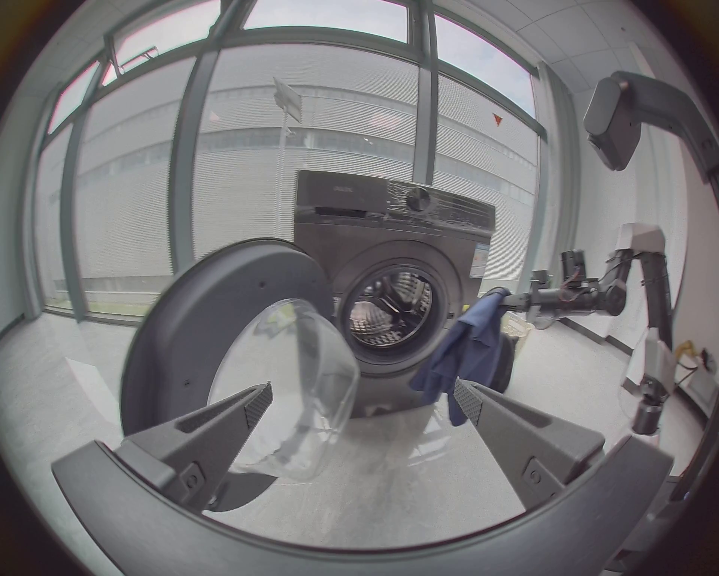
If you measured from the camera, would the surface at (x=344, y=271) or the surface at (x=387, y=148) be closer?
surface at (x=344, y=271)
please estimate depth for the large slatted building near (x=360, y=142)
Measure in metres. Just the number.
1.015
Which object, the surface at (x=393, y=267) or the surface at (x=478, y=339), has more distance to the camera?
surface at (x=393, y=267)
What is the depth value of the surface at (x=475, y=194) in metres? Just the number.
1.288
